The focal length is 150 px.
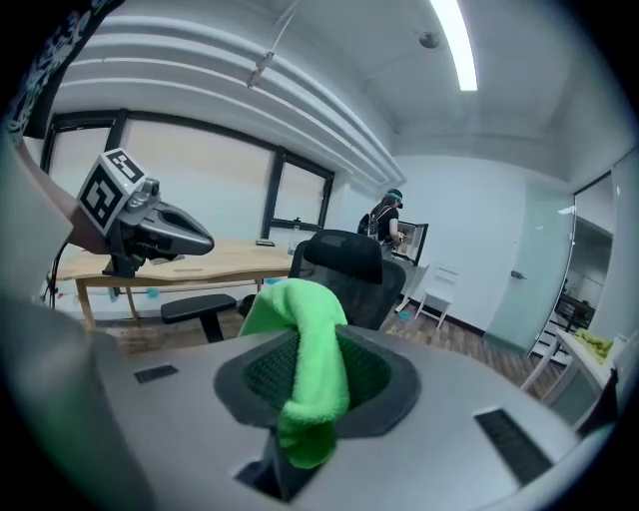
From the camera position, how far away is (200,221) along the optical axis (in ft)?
4.224

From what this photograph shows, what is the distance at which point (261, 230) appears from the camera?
178.4 centimetres

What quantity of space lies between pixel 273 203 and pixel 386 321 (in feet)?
6.840

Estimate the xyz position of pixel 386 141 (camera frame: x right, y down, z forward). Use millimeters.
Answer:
(1283, -2102, 2360)

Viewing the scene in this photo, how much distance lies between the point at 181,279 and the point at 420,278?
2899mm

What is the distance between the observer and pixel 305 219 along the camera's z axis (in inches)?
86.06

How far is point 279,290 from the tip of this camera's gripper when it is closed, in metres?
0.035

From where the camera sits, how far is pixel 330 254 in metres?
0.672

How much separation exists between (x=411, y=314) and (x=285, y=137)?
9.478ft

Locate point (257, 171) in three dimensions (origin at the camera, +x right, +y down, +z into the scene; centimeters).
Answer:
(-70.6, -90.4, 151.3)

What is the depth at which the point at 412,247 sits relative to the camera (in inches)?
68.37

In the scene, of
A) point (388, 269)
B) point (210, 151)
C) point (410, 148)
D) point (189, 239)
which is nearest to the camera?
point (189, 239)

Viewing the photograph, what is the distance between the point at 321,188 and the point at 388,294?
2003mm

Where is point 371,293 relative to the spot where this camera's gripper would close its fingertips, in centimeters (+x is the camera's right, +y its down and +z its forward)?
(22.5, 12.6, 49.1)

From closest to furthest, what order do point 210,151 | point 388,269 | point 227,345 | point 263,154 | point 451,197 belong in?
1. point 227,345
2. point 388,269
3. point 210,151
4. point 263,154
5. point 451,197

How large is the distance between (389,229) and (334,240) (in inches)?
45.55

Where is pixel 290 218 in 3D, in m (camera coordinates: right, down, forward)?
(-0.405, -0.453, 2.011)

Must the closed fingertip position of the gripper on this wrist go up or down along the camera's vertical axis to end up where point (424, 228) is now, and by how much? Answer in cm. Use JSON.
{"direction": "up", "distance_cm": 30.8}

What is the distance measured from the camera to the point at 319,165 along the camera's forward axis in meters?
1.987

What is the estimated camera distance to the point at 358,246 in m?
0.630

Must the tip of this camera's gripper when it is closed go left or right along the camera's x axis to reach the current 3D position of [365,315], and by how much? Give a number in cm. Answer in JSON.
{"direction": "right", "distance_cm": 19.4}

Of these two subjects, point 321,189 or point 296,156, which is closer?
point 296,156

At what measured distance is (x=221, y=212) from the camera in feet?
4.619

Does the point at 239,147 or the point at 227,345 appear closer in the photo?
the point at 227,345

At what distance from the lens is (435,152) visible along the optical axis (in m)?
1.939

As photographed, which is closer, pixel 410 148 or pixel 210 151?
pixel 210 151

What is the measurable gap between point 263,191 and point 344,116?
1177 millimetres
